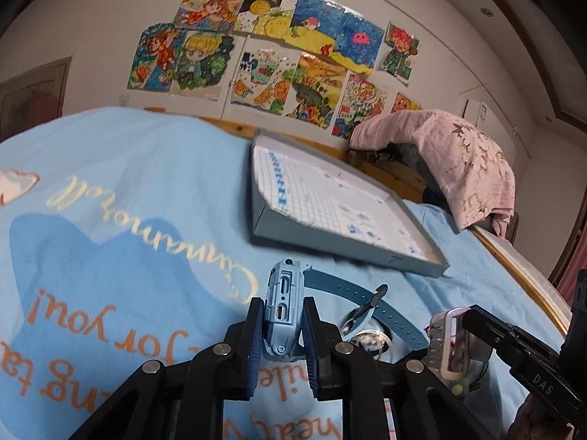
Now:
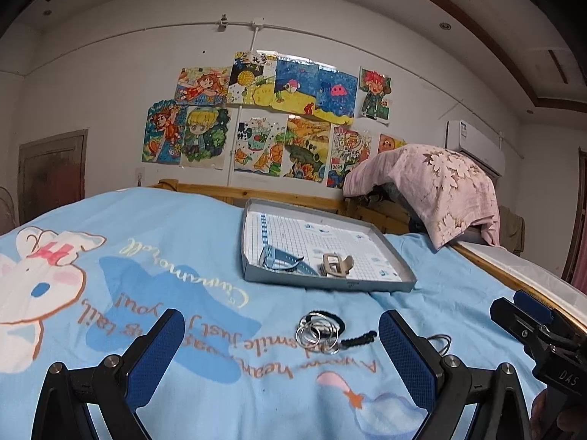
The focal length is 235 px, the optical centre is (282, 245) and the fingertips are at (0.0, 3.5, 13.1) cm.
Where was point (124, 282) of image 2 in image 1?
[45, 265]
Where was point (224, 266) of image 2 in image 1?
[221, 218]
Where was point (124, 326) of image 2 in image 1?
[46, 367]
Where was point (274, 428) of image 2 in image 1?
out of view
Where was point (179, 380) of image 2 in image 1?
out of view
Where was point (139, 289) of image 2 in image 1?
[72, 275]
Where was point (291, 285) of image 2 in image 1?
[317, 251]
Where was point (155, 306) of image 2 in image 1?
[100, 315]
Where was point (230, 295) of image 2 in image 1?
[231, 280]
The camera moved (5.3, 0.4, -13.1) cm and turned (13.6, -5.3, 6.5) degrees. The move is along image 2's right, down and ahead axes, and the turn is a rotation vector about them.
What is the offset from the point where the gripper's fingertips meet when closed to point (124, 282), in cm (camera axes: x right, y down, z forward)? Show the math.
Same point in image 1: (45, 265)
Lens distortion: large, but it has little effect on this depth
With the camera's turn undone = (45, 265) rotated by (-13.6, 5.3, -6.5) degrees = (79, 345)
Disparity in y = 345 − 282 = 63 px
Pixels from centre = 345 − 245 = 100 px
Depth = (focal length × move down − pixels from centre × move ahead) ÷ disparity = (235 × 0.4 − 100 × (-13.1)) ÷ 63 = (94 − (-1310)) ÷ 63 = 1404 ÷ 63 = 22.3 cm
Right of the camera ≈ -18.2 cm
Down from the camera ≈ 4.3 cm
Offset = (right, down, depth) − fingertips = (-18.2, 4.3, 22.3) − (0.0, 3.5, 13.1) = (-18.2, 0.8, 9.2) cm
If I closed now, would that point be between the fingertips? no
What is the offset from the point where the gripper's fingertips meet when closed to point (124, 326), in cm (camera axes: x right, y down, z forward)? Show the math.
Same point in image 1: (46, 367)
Lens distortion: too large to triangulate
Depth by eye ≈ 17.9 cm
Right of the camera ≈ -15.2 cm
Down from the camera ≈ 7.8 cm
Offset = (right, down, depth) − fingertips = (-15.2, 7.8, 17.9) − (0.0, 3.5, 13.1) = (-15.2, 4.3, 4.8) cm
If I closed now, would that point be between the fingertips? no
